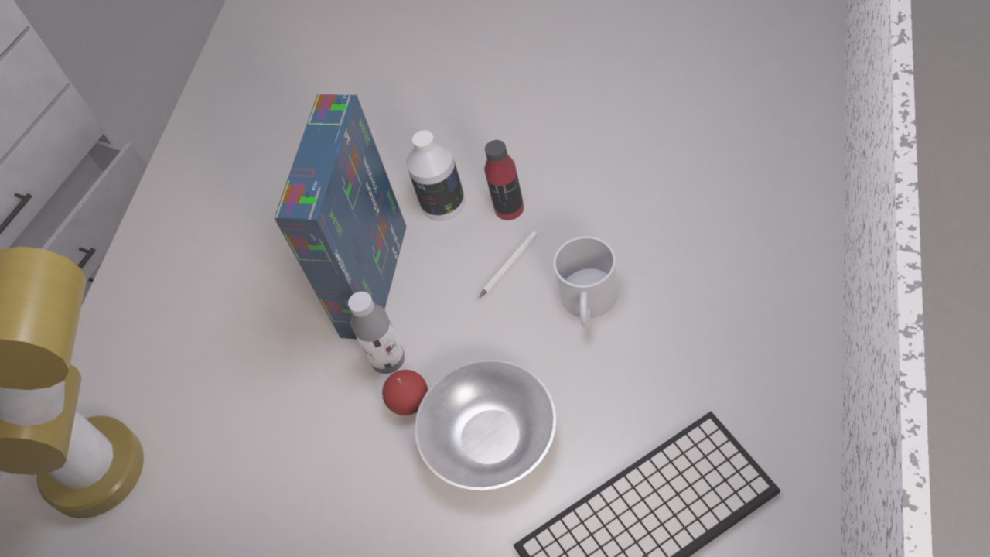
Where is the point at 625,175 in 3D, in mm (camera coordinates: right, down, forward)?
(196, -156, 1534)

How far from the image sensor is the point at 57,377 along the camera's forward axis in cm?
107.0

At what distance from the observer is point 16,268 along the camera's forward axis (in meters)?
1.050

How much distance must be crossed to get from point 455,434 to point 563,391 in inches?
6.06

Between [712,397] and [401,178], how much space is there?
60.1cm

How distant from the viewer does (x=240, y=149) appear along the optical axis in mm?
1688

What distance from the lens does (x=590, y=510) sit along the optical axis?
48.65 inches

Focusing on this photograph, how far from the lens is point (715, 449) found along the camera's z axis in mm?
1257

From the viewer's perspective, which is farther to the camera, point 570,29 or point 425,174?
point 570,29

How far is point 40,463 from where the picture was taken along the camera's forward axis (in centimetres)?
123.4

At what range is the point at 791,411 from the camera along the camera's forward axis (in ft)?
4.213

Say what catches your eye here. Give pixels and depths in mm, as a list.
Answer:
- box [341, 210]: 1279 mm
- pencil [508, 264]: 1467 mm

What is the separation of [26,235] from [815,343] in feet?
5.612

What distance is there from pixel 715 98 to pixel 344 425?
0.758 metres

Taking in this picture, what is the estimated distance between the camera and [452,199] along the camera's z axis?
1.510 metres

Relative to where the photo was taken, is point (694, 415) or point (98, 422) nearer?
point (694, 415)

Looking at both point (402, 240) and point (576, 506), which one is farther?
point (402, 240)

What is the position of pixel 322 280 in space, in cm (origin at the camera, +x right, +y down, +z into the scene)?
(-22.3, 0.3, 132.1)
